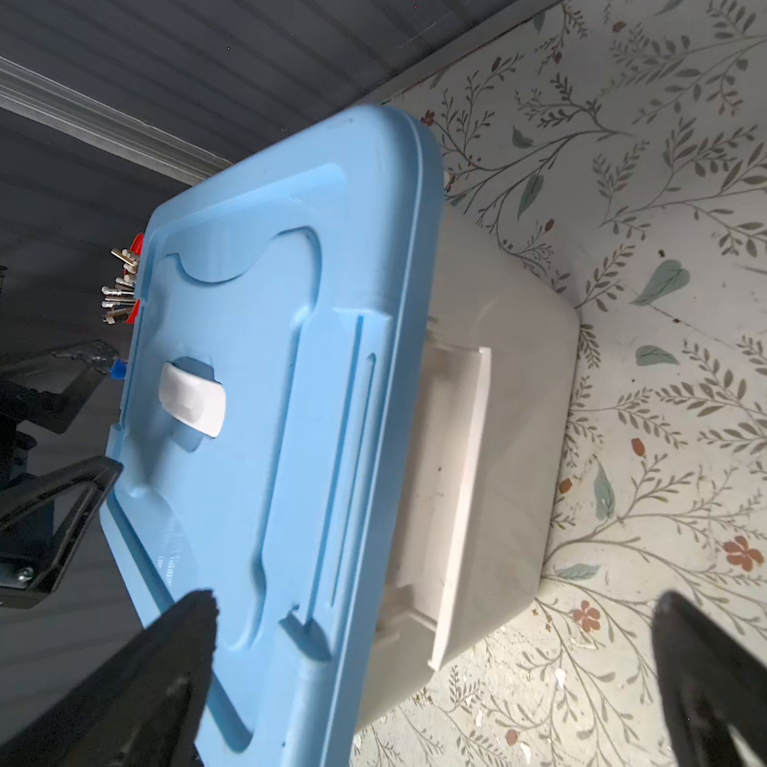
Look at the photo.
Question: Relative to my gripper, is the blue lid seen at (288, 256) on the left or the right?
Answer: Left.

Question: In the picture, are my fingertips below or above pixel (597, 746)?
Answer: Above.

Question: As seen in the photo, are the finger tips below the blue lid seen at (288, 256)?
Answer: Yes.

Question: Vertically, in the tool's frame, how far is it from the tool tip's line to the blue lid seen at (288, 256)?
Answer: Up by 4.3 centimeters.

